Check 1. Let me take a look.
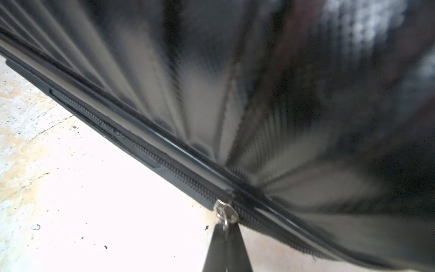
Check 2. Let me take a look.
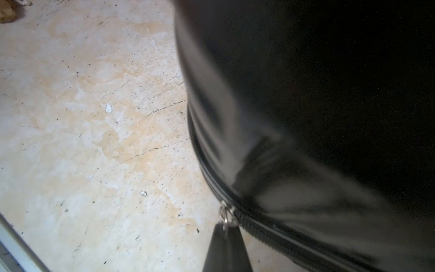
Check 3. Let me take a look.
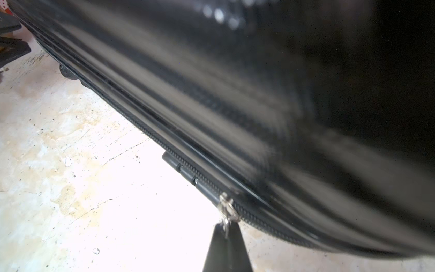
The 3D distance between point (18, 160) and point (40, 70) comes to 0.179m.
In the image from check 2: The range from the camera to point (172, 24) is 0.322m.
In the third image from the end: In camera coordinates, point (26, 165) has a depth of 0.209m.
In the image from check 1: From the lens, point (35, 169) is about 0.209m away.
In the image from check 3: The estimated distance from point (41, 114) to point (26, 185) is 0.113m.
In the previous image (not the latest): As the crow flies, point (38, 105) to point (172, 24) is 0.238m.
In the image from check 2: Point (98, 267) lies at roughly 0.184m from the camera.
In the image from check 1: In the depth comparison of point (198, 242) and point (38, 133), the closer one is point (198, 242).
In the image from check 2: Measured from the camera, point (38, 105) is 0.257m away.
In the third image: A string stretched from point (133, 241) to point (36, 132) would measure 0.239m.
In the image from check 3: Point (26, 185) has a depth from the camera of 0.248m.
